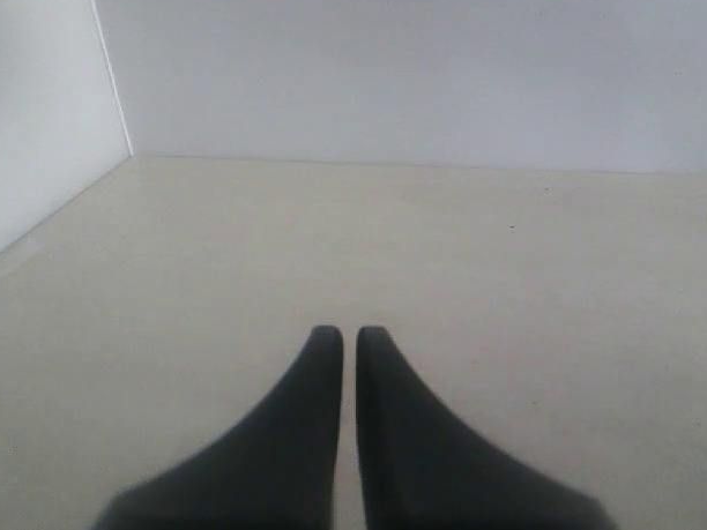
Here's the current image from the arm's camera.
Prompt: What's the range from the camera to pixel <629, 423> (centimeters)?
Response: 35 cm

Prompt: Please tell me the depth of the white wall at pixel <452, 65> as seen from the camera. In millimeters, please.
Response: 619 mm

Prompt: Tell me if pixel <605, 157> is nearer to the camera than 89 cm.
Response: Yes

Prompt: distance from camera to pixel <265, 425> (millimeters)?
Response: 77 mm

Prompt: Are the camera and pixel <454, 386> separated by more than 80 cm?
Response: No

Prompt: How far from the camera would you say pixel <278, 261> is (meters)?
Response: 0.52 m

